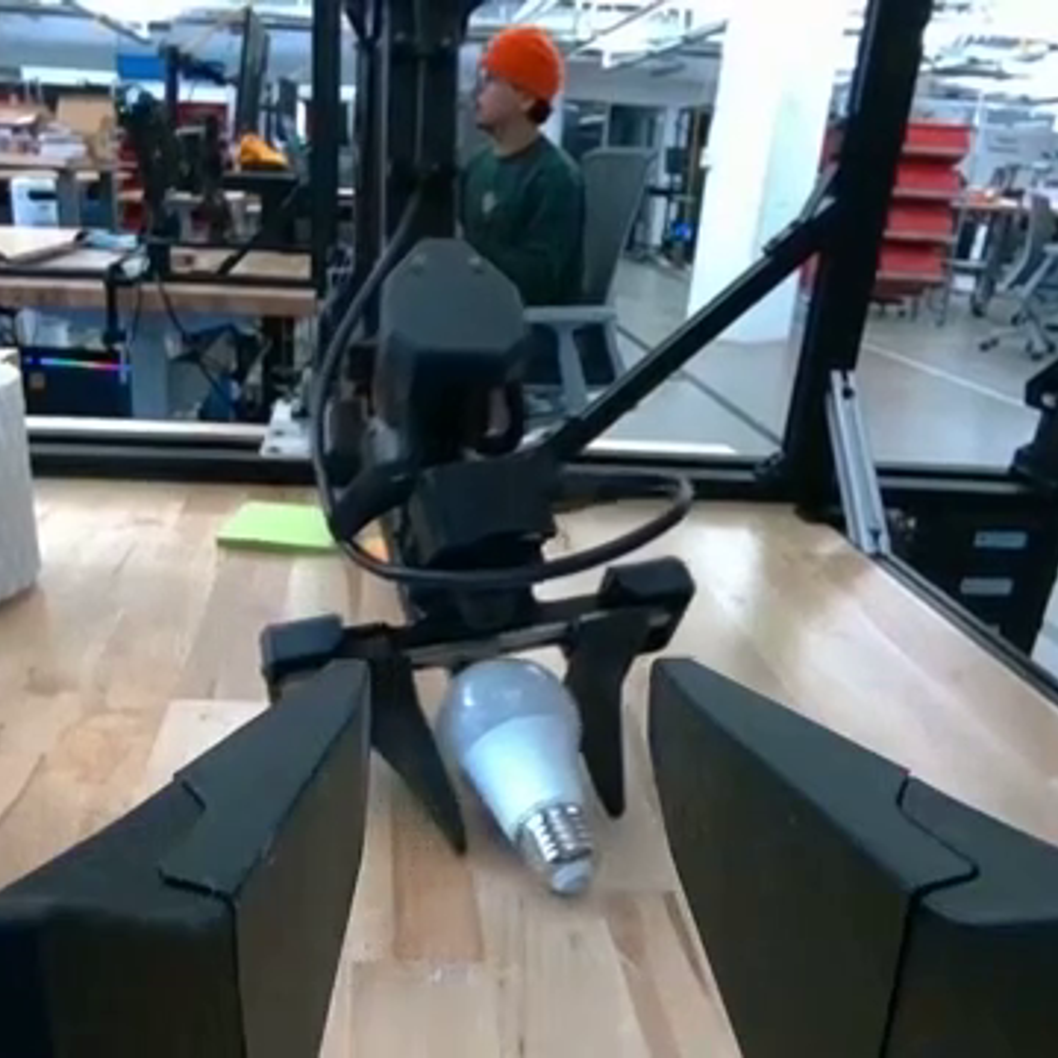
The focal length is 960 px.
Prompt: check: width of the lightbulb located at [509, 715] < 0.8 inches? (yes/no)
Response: No.

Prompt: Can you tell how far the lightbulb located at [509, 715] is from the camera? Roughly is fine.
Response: Approx. 0.35 meters.

